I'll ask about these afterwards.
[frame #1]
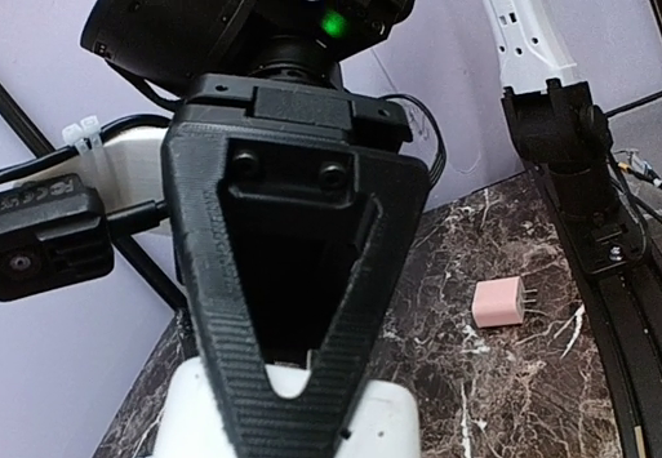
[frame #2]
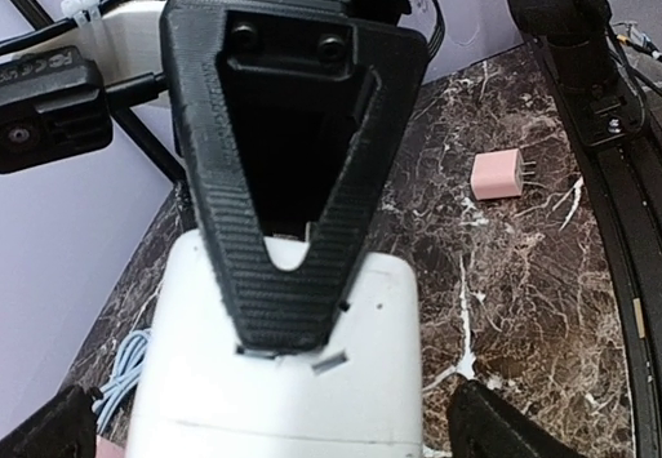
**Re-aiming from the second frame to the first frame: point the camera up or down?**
Up.

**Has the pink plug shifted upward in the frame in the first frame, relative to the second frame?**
No.

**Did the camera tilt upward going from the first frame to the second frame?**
No.

